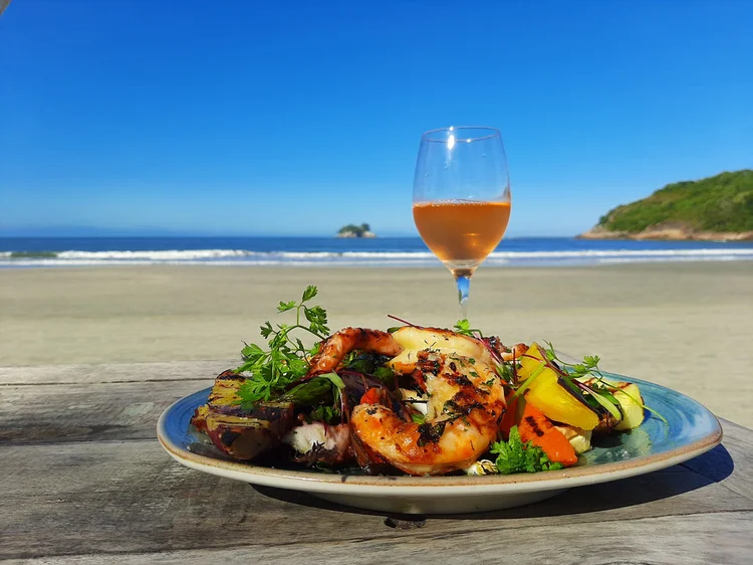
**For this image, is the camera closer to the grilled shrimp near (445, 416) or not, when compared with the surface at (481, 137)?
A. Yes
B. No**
A.

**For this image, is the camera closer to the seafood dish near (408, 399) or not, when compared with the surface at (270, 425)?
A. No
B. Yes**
A.

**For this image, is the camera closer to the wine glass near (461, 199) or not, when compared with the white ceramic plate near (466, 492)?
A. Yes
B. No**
B.

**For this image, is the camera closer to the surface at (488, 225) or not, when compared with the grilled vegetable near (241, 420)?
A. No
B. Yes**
A.

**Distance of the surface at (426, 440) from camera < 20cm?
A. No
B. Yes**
A.

